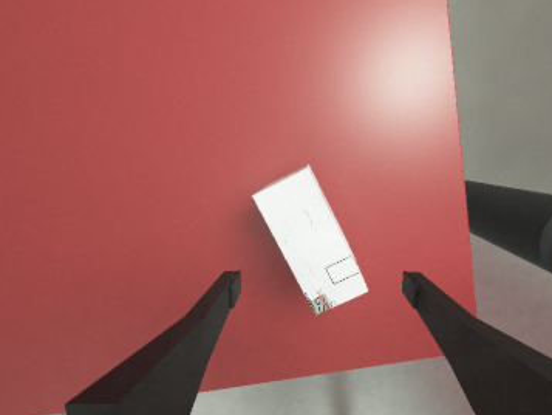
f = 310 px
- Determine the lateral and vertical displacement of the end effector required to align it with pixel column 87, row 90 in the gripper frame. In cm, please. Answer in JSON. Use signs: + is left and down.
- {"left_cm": 24.4, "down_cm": -13.6}
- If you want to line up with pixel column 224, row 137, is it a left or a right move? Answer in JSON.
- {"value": "left"}
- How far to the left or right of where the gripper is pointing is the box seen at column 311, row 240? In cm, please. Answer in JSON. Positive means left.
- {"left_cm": 0.4}
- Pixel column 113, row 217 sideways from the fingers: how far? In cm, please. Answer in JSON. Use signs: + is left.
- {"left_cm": 23.0}
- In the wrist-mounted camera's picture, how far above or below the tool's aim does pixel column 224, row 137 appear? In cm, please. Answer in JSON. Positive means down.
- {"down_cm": -8.7}
